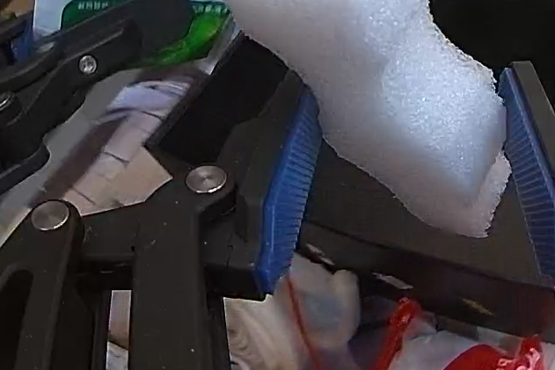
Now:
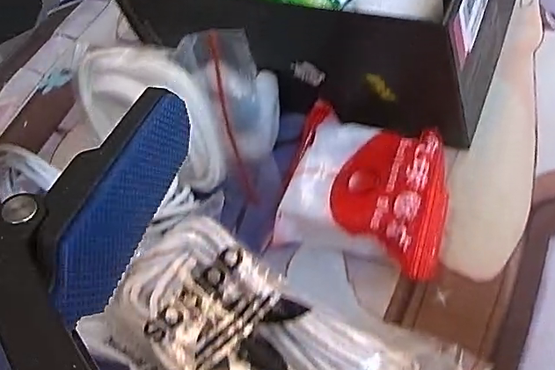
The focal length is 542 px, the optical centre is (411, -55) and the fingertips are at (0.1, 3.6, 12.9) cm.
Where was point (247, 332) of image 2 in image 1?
out of view
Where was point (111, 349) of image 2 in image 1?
out of view
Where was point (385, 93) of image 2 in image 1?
[481, 310]
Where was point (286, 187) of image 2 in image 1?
out of view
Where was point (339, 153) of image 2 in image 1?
[429, 363]
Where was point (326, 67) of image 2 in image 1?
[414, 281]
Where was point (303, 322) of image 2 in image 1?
out of view
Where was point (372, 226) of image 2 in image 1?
out of view
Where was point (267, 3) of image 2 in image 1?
[347, 233]
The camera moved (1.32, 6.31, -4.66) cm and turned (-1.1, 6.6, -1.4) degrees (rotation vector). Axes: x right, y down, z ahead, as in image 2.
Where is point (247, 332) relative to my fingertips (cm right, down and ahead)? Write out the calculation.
Match in image 1: out of view, so can't triangulate
Depth ≈ 12.8 cm
Right of the camera ≈ -5.0 cm
Down from the camera ≈ 11.8 cm
Offset = (right, down, depth) − fingertips = (-5.0, 11.8, 12.8) − (0.1, 3.6, 12.9) = (-5.1, 8.2, -0.1) cm
If I closed now, would that point be between the fingertips? no
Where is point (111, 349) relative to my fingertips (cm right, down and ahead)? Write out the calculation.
Match in image 1: out of view, so can't triangulate
Depth ≈ 12.9 cm
Right of the camera ≈ -10.7 cm
Down from the camera ≈ 14.4 cm
Offset = (right, down, depth) − fingertips = (-10.7, 14.4, 12.9) − (0.1, 3.6, 12.9) = (-10.8, 10.8, 0.0) cm
If I closed now, would that point be between the fingertips? no
